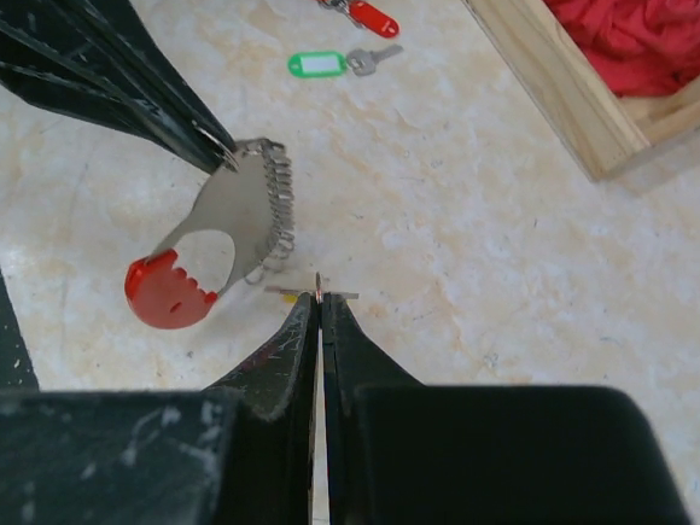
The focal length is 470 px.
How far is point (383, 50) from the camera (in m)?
0.40
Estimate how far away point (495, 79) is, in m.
0.41
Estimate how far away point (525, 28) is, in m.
0.39
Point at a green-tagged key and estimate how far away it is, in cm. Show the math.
Pixel: (305, 65)
Opposite edges: (288, 65), (346, 63)
Size in the image = √((346 − 288)² + (65 − 63)²) = 58 px
True size ≈ 4.8 cm
Depth = focal length × true size ÷ size in the image = 470 × 4.8 ÷ 58 = 38.9 cm
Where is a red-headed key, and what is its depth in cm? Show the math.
Pixel: (362, 11)
Opposite edges: (348, 4), (398, 33)
Size in the image = √((398 − 348)² + (33 − 4)²) = 58 px
True size ≈ 5.0 cm
Depth = focal length × true size ÷ size in the image = 470 × 5.0 ÷ 58 = 40.5 cm
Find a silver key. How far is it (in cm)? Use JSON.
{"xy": [362, 60], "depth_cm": 39.5}
